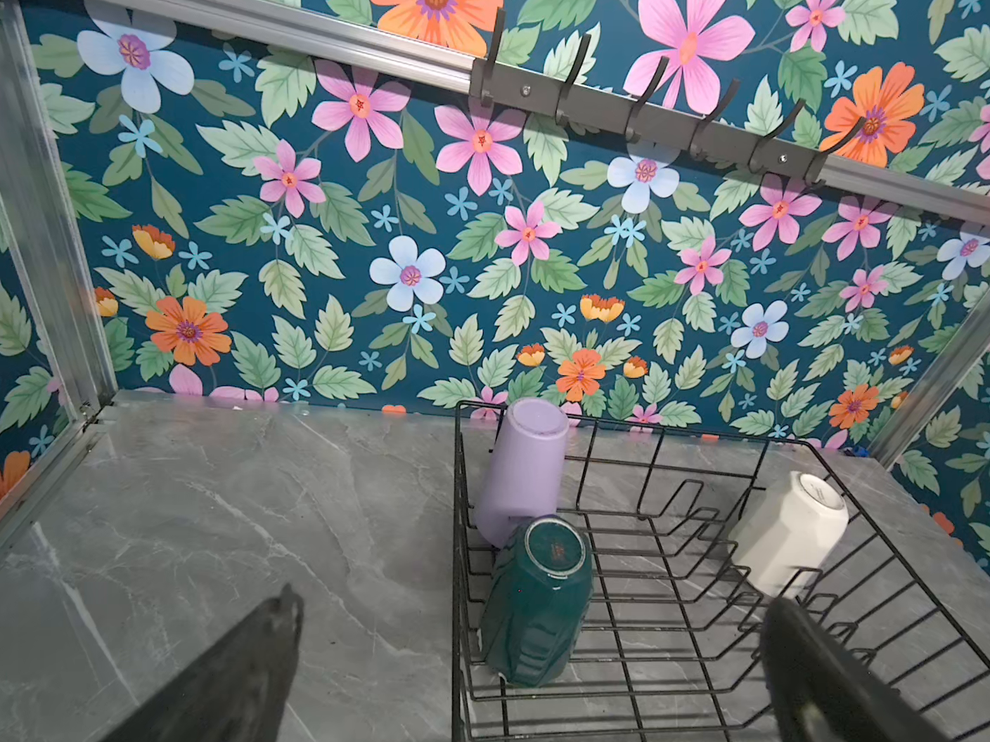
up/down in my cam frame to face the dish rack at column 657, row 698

Down.

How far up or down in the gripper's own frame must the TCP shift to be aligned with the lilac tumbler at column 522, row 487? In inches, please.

Down by 8.3 in.

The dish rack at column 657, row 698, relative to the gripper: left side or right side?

Right.

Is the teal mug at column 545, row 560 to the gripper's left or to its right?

Right.

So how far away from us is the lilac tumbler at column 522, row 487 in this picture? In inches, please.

Approximately 17.3 in.

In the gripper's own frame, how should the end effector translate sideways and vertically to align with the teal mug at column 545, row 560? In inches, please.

Right by 0.6 in, down by 7.3 in.

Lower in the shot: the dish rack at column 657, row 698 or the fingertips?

The dish rack at column 657, row 698.

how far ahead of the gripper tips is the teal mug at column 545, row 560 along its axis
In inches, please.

Approximately 7.1 in.

